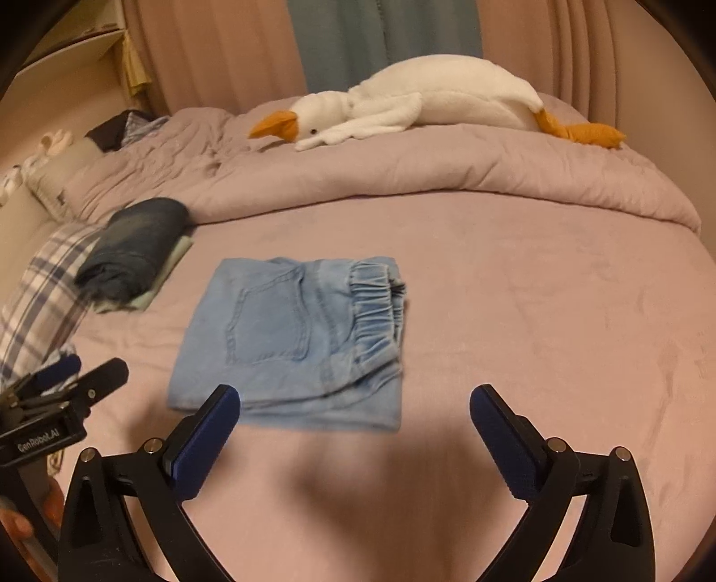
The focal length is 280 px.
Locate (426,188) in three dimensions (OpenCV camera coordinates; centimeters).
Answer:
(11.1, -19.1, 40.8)

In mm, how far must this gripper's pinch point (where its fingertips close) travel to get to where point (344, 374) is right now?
68

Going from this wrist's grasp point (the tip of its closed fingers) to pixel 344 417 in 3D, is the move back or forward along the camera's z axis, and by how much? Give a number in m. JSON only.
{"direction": "forward", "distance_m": 0.077}

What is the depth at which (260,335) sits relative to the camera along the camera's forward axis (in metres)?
0.26

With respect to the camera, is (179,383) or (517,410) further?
(179,383)

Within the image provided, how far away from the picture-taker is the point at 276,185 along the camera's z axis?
434mm

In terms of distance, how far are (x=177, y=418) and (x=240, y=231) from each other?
1.111ft

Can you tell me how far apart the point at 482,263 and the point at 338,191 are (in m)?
0.26

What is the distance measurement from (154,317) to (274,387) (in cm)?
29.7

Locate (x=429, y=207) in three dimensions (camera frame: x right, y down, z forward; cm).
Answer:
(10.9, -15.2, 39.2)

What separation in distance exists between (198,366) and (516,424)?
269 mm

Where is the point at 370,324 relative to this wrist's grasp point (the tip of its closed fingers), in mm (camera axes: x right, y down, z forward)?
(8, -23, 82)

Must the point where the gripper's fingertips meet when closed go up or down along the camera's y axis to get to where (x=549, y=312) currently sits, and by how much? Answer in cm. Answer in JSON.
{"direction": "up", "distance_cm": 3.0}

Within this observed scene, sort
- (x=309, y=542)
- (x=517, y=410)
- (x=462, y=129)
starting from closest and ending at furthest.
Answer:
(x=309, y=542)
(x=517, y=410)
(x=462, y=129)

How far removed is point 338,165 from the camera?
0.41 m

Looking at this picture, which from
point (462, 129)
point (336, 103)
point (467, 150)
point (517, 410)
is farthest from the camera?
point (336, 103)

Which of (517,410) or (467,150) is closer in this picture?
(517,410)

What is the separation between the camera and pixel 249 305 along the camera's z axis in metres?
0.28

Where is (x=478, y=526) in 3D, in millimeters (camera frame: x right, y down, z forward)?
(86, 157, 136)

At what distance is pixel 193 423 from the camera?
0.08 meters

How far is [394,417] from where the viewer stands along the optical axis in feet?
0.67

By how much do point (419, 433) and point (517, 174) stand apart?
0.41m

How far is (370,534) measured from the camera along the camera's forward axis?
0.15 metres

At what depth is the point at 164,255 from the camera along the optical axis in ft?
1.31

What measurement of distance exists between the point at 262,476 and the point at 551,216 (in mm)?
495

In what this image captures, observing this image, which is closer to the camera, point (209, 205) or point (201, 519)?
point (201, 519)

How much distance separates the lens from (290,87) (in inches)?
36.04
